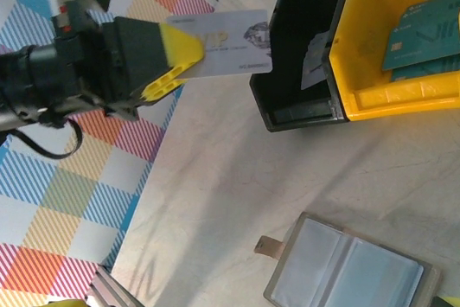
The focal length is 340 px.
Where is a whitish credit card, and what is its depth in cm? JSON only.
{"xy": [233, 35], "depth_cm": 28.5}
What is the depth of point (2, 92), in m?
0.25
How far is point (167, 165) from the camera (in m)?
0.70
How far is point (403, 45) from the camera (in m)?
0.35
